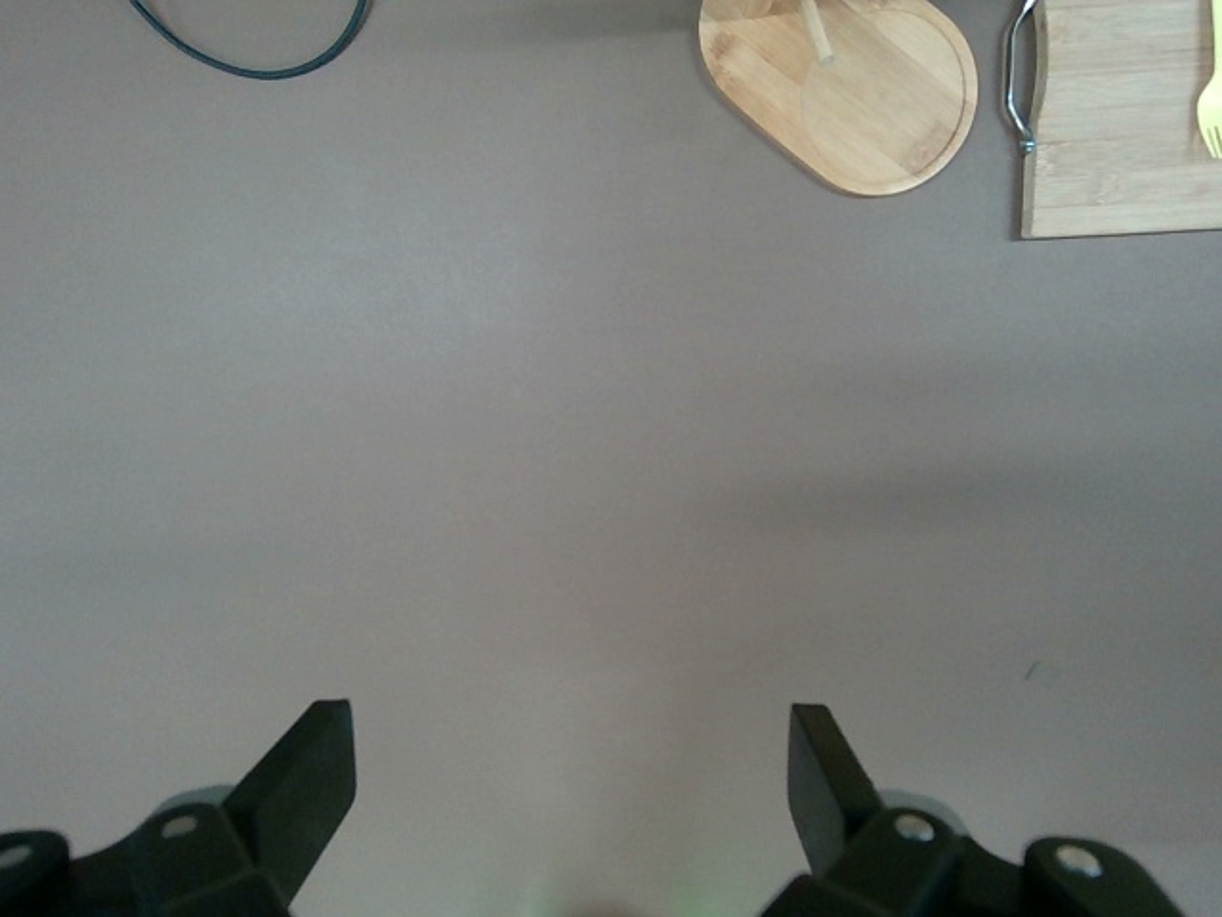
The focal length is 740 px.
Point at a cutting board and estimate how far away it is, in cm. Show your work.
Location: (875, 119)
Endpoints: (726, 98), (976, 98)
Size in the image = 976 − 726 = 250 px
Actual size ≈ 18.3 cm
Depth = focal length × actual size / size in the image = 740 × 18.3 / 250 = 54.2 cm
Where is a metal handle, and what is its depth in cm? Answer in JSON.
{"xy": [1012, 48], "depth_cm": 53.7}
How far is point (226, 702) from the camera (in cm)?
66.8
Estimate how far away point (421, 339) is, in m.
0.599
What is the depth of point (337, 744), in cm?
14.5
